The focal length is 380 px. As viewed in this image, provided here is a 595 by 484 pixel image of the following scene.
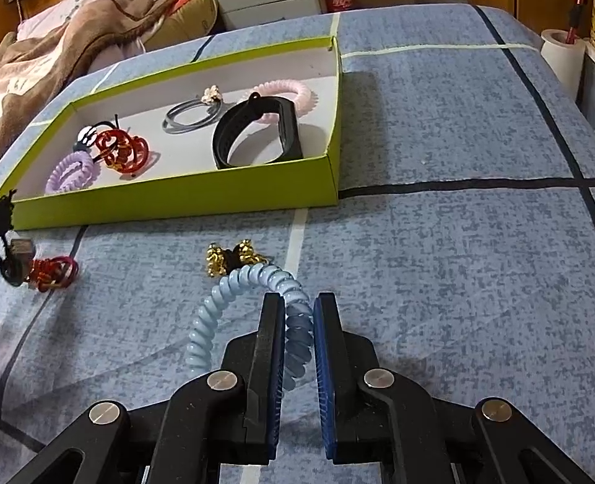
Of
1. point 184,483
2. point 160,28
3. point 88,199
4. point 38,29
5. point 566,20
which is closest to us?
point 184,483

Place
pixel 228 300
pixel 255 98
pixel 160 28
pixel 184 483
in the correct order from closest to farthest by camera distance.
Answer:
1. pixel 184 483
2. pixel 228 300
3. pixel 255 98
4. pixel 160 28

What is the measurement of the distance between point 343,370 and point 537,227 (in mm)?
133

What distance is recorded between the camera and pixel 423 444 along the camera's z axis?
5.7 cm

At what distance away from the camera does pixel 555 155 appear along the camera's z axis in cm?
17.8

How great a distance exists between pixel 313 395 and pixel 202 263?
0.09 meters

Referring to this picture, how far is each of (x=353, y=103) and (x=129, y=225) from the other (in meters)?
0.17

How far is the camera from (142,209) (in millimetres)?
212

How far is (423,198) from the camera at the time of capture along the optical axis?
18.4cm

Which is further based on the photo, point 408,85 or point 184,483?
point 408,85

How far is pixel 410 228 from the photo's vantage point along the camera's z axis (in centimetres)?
17.5

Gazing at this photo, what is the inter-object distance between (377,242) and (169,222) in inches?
4.74

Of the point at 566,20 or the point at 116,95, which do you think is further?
the point at 566,20

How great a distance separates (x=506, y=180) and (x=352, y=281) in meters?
0.10

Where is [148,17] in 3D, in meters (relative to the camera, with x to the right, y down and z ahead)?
(-0.482, -0.710, 0.998)

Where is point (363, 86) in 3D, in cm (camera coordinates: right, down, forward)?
(4.9, -11.4, 26.2)

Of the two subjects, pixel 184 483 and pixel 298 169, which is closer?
pixel 184 483

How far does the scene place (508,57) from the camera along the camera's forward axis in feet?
0.81

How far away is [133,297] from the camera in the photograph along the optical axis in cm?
18.9

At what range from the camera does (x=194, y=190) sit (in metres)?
0.20

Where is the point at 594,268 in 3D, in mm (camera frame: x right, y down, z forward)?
(134, 15, 134)

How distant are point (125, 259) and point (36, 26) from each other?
2.10 meters

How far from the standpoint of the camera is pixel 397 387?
0.237ft
